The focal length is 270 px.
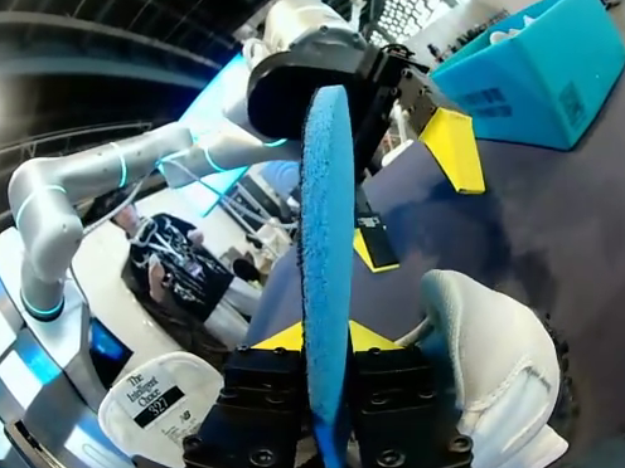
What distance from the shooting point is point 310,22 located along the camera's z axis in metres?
0.20

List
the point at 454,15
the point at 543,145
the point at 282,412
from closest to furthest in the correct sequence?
the point at 282,412, the point at 543,145, the point at 454,15

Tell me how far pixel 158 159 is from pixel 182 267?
1066mm

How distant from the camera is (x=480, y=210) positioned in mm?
266

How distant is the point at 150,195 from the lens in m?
3.82

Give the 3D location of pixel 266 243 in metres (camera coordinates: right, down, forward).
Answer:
(-0.755, 0.157, 4.312)

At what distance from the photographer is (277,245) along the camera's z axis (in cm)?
424.0

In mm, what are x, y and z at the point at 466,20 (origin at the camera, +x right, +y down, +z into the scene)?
(3728, -5286, 4091)

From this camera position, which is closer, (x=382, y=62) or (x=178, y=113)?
(x=382, y=62)

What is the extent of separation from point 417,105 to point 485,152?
1.044ft

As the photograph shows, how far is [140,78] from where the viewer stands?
375.1 centimetres

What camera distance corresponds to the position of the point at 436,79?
1.176ft

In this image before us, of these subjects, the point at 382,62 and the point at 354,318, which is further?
the point at 354,318

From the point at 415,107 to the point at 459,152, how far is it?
36 mm

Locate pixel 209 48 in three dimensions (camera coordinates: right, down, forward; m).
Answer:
(-2.371, -4.088, 4.521)

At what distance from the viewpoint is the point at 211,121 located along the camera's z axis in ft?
5.23

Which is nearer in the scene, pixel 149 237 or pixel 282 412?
pixel 282 412

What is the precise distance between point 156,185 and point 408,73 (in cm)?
498.9

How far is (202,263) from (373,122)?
59.81 inches

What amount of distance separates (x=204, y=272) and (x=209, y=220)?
9.356 ft

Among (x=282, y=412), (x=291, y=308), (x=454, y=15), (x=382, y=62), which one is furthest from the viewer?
(x=454, y=15)

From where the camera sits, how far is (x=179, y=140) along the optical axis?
1.789 ft

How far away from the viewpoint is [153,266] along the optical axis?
54.22 inches
